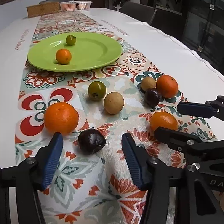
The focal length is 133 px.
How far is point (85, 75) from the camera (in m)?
0.241
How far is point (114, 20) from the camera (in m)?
0.610
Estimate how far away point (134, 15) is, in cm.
71.3
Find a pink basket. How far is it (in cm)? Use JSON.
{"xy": [75, 5], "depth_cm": 80.5}
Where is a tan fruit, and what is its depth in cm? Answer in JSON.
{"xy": [113, 103], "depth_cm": 16.4}
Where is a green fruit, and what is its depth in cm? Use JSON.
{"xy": [70, 40], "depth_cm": 31.1}
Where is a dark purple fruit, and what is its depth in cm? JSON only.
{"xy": [91, 141], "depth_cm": 12.9}
